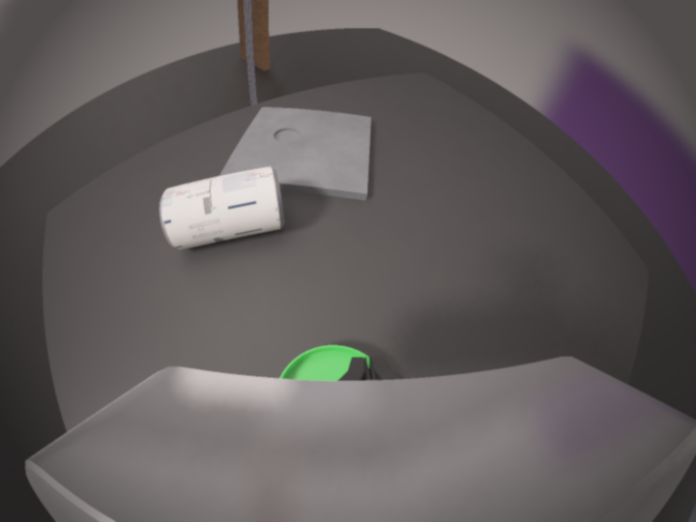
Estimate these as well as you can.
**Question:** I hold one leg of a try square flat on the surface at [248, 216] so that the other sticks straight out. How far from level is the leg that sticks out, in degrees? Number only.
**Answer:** 23

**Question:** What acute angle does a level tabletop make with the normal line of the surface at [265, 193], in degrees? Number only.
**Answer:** 55

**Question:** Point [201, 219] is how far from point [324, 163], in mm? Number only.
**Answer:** 178

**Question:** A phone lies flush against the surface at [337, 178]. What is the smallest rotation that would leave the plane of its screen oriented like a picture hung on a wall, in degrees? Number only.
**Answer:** 90

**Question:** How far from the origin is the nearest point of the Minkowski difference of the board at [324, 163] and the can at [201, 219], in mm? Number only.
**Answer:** 18

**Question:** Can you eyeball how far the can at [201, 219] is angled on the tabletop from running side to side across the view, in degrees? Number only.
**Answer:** 17

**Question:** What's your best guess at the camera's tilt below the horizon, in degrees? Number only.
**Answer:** 58

